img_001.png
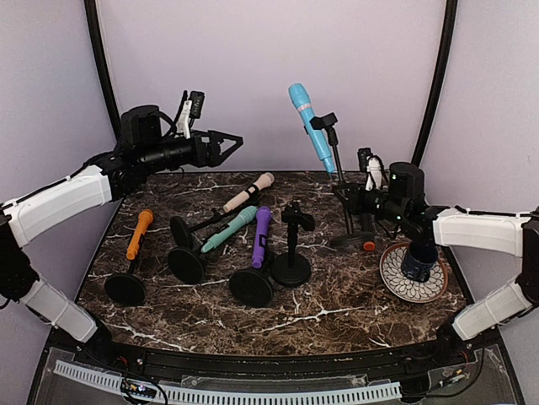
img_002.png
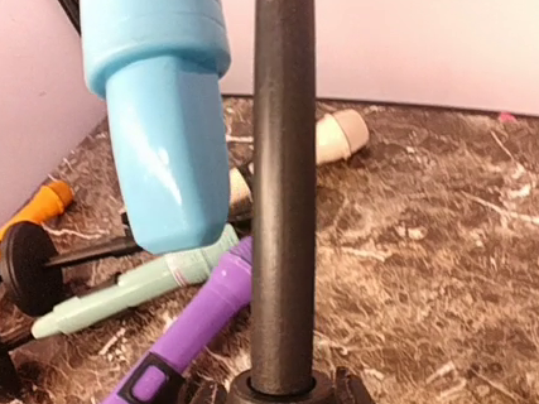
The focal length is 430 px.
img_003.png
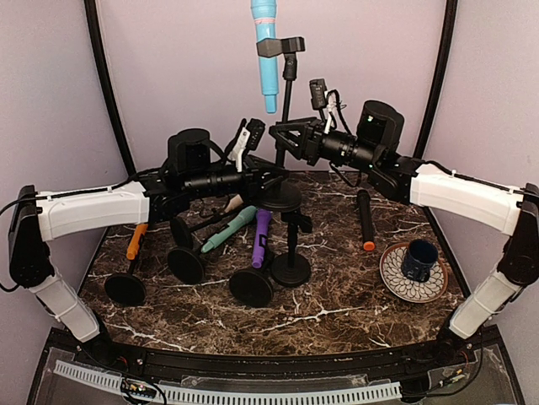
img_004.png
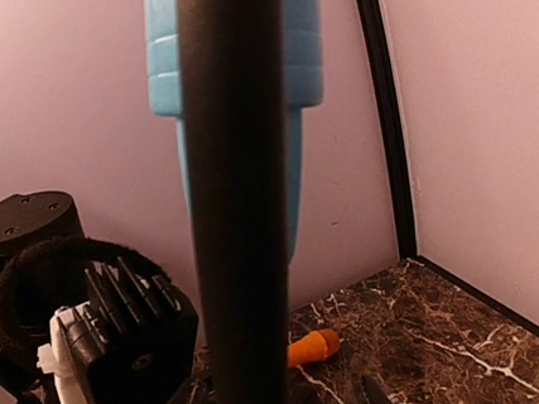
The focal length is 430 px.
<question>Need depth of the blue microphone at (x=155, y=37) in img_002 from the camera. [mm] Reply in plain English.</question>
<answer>Roughly 72mm from the viewpoint.</answer>
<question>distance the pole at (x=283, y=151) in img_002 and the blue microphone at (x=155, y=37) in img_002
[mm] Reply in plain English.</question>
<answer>roughly 31mm</answer>
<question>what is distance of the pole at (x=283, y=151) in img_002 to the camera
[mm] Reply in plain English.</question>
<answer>It's 72mm away.</answer>
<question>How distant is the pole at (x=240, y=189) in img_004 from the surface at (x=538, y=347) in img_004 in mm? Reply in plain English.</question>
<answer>~655mm</answer>
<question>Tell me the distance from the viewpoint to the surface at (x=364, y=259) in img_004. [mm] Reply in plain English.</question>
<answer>About 878mm.</answer>
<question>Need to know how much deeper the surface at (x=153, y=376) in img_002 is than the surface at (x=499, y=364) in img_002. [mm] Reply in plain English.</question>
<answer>It's 46mm farther away.</answer>
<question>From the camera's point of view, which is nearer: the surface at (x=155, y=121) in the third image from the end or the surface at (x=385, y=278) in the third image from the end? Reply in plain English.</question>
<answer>Pretty sure it's the surface at (x=155, y=121) in the third image from the end.</answer>
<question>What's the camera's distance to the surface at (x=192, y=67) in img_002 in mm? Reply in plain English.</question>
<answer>Approximately 78mm.</answer>
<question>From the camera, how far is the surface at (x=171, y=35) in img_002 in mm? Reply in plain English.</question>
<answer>Somewhere near 73mm.</answer>
